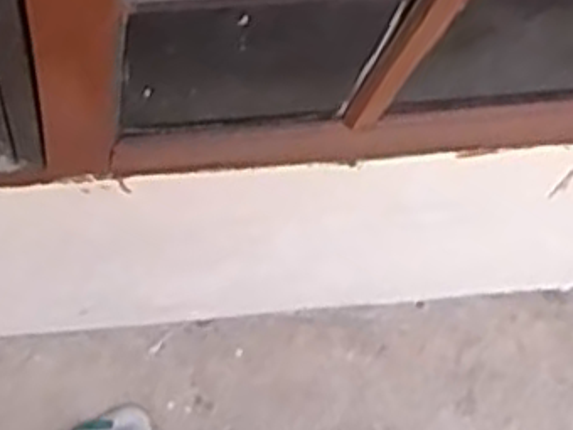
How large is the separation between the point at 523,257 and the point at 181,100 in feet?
3.41

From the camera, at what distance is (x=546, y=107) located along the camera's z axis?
1.05 meters

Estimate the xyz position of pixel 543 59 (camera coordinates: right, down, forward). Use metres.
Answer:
(0.565, -0.348, 2.317)

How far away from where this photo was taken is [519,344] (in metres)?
2.01

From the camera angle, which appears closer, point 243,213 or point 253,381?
point 243,213

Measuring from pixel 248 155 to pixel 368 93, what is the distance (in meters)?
0.17

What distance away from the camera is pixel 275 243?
1481 mm

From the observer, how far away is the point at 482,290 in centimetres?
199.7

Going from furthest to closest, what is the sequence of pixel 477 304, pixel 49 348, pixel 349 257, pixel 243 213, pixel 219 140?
pixel 477 304 > pixel 49 348 > pixel 349 257 > pixel 243 213 > pixel 219 140

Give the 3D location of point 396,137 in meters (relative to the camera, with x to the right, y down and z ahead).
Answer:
(0.110, -0.079, 1.034)

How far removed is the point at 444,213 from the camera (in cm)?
145.0

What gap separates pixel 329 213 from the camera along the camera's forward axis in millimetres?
1406

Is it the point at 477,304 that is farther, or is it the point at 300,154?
the point at 477,304

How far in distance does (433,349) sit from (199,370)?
45.7 centimetres

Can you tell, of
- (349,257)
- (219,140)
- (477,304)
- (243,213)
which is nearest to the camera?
(219,140)

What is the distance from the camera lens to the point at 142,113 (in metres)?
0.90

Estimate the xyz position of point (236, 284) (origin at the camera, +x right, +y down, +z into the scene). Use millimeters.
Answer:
(-81, 111, 1610)

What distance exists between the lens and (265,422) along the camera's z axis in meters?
1.92

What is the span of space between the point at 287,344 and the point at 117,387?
0.34 meters

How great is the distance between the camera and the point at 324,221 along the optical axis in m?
1.44

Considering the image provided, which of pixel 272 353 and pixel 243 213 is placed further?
pixel 272 353

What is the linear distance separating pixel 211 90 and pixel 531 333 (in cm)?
128.7

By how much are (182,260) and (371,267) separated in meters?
0.34
